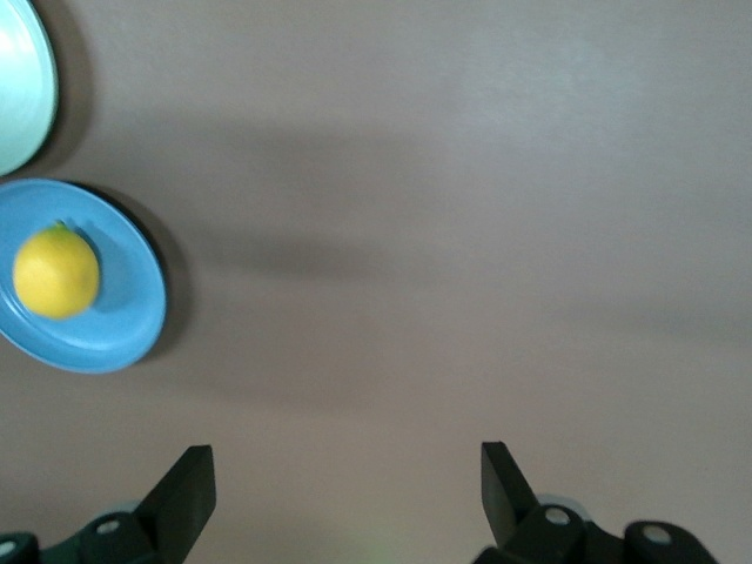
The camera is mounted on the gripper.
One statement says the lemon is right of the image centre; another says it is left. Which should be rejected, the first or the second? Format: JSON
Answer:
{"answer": "the first"}
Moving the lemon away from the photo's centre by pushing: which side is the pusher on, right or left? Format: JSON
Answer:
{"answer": "right"}
